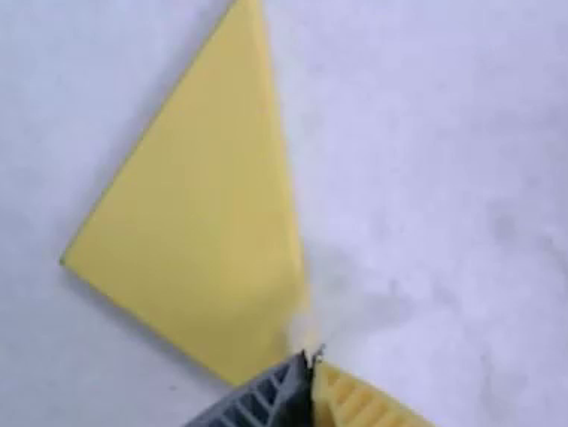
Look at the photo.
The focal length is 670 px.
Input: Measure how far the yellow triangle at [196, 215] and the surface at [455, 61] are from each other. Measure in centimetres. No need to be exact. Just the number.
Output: 6
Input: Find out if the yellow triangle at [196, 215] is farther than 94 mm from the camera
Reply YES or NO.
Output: YES
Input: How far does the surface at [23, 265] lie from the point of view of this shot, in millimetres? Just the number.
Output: 151
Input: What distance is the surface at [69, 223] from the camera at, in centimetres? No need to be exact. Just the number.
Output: 15
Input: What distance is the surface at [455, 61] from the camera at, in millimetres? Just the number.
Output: 140
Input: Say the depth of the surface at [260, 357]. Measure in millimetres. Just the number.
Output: 140
